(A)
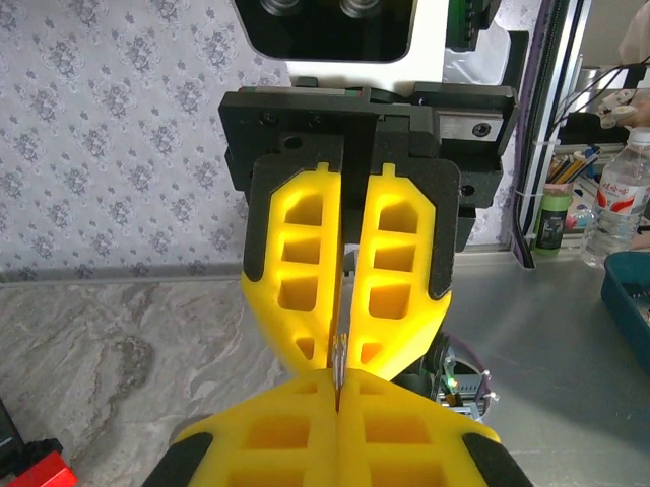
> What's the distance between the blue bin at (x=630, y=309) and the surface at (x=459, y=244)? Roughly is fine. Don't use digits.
Forty-eight centimetres.
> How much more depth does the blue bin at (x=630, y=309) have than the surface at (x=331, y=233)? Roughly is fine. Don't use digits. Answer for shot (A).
Thirty-nine centimetres.
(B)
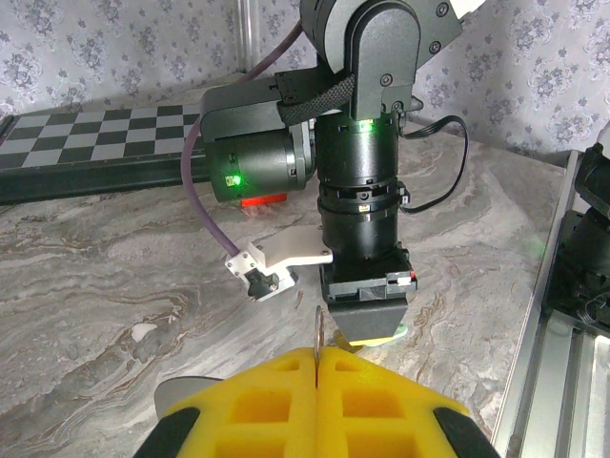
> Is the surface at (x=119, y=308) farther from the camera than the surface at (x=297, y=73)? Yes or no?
Yes.
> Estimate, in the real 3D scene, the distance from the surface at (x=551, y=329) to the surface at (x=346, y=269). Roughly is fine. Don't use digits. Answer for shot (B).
Twenty-four centimetres.
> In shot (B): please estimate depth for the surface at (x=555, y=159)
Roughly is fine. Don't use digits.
Sixty-seven centimetres.
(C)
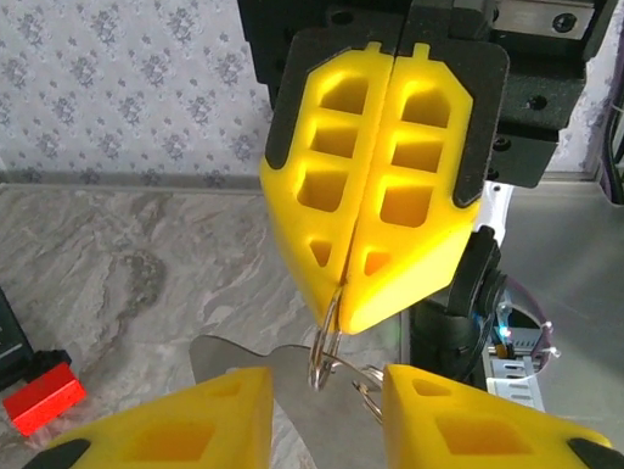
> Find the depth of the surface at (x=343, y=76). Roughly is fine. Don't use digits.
Eleven centimetres.
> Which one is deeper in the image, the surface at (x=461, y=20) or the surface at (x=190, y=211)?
The surface at (x=190, y=211).
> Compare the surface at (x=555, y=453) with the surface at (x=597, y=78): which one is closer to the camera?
The surface at (x=555, y=453).
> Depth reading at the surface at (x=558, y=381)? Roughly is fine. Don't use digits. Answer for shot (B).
Thirty-two centimetres.
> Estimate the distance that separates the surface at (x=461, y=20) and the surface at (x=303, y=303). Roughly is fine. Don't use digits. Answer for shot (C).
Forty-six centimetres.
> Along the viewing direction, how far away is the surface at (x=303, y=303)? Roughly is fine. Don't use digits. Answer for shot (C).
Fifty-five centimetres.
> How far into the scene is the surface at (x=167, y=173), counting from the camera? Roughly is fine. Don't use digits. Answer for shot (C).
Eighty-two centimetres.
